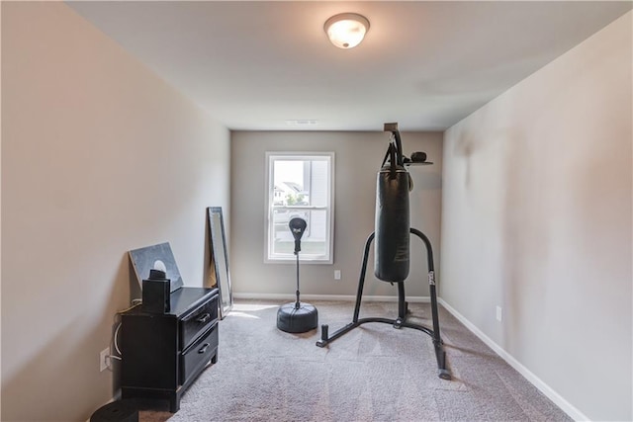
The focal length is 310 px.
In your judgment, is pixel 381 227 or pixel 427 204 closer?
pixel 381 227

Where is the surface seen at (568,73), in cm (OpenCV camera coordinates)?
(167, -91, 203)

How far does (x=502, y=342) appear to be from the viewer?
273 centimetres

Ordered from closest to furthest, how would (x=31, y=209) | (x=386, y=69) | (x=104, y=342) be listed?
1. (x=31, y=209)
2. (x=104, y=342)
3. (x=386, y=69)

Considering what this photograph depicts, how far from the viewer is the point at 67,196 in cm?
166

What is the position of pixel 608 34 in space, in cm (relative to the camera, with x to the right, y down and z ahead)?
(166, -101, 175)

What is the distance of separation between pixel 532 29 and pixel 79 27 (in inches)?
101

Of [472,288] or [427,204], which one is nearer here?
[472,288]

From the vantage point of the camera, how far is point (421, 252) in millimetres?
4281

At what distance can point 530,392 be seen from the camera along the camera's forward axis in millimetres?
2201

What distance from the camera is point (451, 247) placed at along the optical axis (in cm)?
392

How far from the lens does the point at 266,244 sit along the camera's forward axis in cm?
439

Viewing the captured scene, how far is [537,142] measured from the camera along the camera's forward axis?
2.32 m

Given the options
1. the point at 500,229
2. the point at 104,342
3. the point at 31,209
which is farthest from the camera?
the point at 500,229

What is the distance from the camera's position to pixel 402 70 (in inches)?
92.7

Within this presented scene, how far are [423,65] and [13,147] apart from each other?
245 cm

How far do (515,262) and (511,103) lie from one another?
1361mm

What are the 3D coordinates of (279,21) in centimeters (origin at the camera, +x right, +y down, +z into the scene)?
(-21, -107, 173)

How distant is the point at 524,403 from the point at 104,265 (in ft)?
9.57

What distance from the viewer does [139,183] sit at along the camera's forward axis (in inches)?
90.4

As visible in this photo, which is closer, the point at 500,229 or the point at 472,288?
the point at 500,229

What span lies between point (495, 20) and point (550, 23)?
0.32 m

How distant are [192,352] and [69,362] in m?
0.68
